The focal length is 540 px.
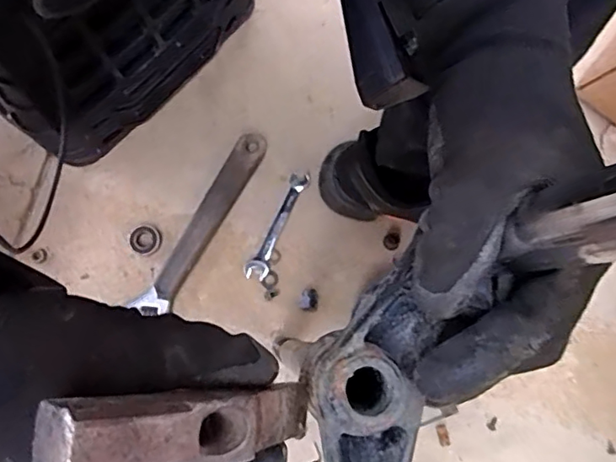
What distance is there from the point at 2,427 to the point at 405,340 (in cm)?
16.5

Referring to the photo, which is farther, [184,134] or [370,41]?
[184,134]

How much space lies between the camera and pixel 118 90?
54.3cm

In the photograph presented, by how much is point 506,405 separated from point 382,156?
0.298 metres

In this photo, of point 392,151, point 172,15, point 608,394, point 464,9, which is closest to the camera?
point 464,9

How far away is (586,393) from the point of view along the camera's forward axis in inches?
23.13

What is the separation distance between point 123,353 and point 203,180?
439 millimetres

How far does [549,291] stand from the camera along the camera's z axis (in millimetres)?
200

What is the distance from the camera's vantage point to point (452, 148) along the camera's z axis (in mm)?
195

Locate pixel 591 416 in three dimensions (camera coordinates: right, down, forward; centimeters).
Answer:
(29.3, 19.2, 58.1)

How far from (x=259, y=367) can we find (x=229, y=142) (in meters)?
0.446

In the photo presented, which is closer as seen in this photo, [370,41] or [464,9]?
[464,9]

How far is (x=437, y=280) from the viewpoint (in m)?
0.202

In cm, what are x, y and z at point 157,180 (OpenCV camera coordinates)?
(-17.3, -5.8, 61.2)

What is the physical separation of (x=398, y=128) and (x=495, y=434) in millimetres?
338

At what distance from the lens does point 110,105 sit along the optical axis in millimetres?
553

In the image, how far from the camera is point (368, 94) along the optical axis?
0.912 ft

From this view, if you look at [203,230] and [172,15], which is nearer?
[172,15]

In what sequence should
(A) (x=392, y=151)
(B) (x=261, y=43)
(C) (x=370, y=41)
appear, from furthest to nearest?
(B) (x=261, y=43) > (A) (x=392, y=151) > (C) (x=370, y=41)

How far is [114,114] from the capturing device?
57.0cm

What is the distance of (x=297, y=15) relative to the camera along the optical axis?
666 mm

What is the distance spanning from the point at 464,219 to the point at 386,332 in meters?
0.083

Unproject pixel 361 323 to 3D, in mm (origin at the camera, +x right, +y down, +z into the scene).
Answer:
(22, 39, 233)
